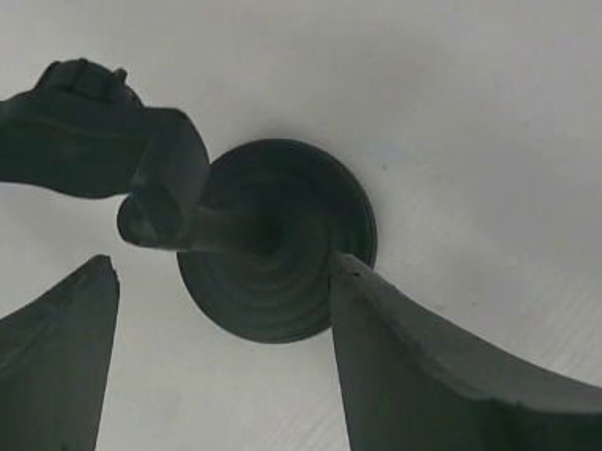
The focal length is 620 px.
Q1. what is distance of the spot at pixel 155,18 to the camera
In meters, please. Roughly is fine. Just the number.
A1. 0.37

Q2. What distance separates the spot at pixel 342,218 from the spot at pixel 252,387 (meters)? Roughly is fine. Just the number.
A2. 0.11

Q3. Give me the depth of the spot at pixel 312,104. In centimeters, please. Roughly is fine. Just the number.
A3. 34

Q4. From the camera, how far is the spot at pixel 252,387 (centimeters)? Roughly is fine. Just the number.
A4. 34

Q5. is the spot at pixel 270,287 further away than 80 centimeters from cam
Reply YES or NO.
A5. NO

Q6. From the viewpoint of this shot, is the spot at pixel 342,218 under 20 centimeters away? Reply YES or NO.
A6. NO

